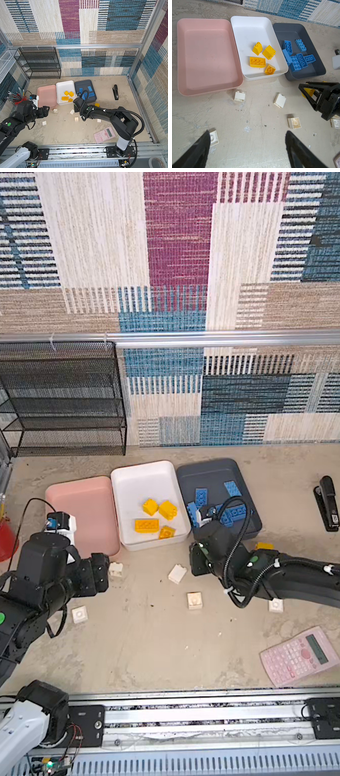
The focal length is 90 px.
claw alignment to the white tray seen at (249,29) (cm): right: 2; up: 9
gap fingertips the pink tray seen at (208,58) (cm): 32
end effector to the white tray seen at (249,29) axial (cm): 44
